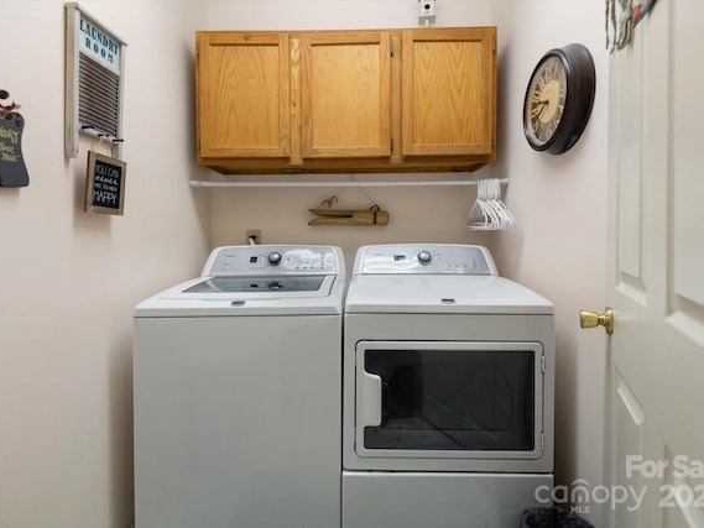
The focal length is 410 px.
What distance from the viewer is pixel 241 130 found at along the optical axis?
2029mm

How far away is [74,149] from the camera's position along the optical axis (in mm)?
1241

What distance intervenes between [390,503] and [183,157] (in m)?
1.80

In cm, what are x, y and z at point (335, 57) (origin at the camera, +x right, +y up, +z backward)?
(-8, 101, -200)

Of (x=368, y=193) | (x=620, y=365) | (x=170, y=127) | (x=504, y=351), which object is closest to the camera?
(x=620, y=365)

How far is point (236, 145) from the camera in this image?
80.1 inches

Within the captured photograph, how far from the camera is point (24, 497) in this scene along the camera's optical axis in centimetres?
111

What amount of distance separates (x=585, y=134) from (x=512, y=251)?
0.81 metres

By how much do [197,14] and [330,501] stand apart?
8.09 ft

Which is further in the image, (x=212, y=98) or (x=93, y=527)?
(x=212, y=98)

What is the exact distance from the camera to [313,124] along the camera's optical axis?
6.60 feet

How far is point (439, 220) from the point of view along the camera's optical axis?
240cm

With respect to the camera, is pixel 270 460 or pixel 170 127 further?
pixel 170 127

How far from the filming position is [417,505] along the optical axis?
138 centimetres

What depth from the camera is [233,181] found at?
2428 millimetres

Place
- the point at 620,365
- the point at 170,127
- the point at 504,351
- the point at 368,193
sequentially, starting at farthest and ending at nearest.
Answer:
1. the point at 368,193
2. the point at 170,127
3. the point at 504,351
4. the point at 620,365

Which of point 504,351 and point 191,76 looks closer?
point 504,351

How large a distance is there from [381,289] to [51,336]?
1074 mm

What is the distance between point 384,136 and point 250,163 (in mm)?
713

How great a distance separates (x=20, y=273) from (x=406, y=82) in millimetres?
1720

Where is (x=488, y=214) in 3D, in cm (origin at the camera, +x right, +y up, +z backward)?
(66, 24, -197)

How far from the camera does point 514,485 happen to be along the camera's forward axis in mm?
1359

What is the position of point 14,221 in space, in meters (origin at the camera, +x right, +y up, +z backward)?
(-0.88, 0.11, -1.07)
